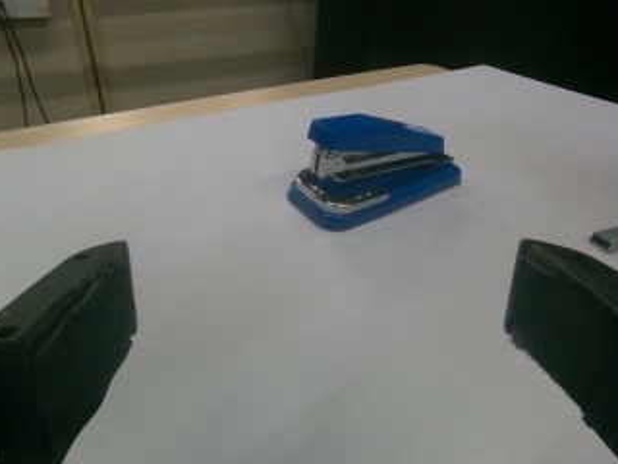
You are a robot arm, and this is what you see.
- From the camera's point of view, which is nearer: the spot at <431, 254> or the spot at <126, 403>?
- The spot at <126, 403> is closest.
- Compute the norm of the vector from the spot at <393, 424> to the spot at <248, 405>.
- Roughly 5.8 centimeters in a straight line.
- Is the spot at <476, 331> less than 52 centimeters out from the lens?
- yes
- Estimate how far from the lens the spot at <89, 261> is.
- Depth: 7.5 centimeters.
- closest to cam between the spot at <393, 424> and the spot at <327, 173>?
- I'd say the spot at <393, 424>.
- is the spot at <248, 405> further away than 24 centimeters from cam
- no
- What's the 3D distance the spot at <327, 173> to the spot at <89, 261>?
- About 20.6 centimeters apart.
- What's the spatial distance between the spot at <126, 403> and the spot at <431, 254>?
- I get 18.4 centimeters.
